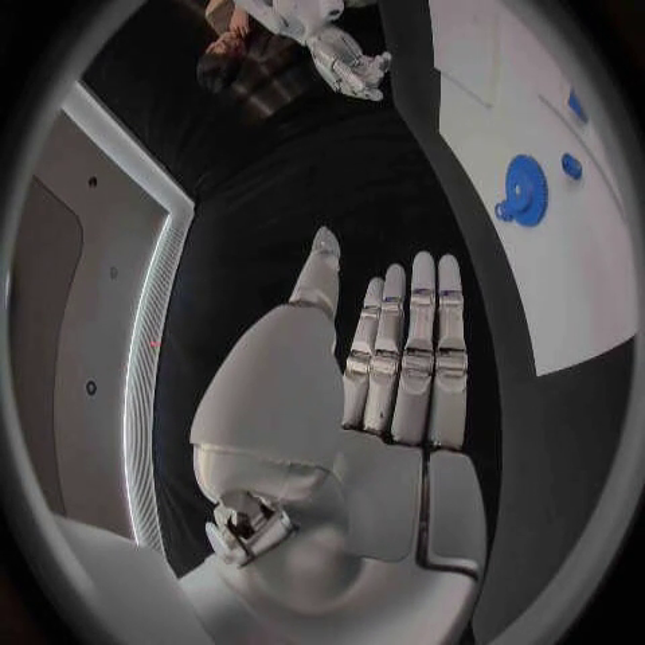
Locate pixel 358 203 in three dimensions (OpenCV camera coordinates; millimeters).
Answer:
(145, -431, 746)

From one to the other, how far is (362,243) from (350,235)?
0.064 meters

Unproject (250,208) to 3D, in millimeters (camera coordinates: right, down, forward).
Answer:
(-475, -583, 1018)

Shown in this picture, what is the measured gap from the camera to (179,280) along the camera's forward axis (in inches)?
48.13

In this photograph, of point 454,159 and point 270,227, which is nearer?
point 454,159

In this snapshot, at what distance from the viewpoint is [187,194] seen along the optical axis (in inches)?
52.04

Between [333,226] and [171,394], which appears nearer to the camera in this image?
[333,226]

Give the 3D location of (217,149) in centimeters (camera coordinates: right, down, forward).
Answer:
(-84.1, -108.0, 102.5)

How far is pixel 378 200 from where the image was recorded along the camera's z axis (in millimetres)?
713

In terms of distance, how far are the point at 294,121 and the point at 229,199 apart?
2.164 ft

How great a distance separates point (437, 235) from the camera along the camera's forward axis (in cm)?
59.5

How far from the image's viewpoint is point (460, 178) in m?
0.239

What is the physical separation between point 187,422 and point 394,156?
1.685m

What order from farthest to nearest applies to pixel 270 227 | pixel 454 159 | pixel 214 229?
pixel 214 229, pixel 270 227, pixel 454 159

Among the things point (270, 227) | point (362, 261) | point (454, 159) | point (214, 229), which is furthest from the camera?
point (214, 229)

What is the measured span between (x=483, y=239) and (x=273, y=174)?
119.1 centimetres

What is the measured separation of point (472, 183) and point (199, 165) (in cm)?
181.9

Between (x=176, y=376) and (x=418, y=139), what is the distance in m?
1.603

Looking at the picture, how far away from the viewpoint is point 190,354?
0.984 meters

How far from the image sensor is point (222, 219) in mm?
1129

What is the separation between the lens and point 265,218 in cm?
94.4

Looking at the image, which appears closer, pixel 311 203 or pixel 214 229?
pixel 311 203

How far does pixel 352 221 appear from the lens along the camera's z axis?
2.421ft
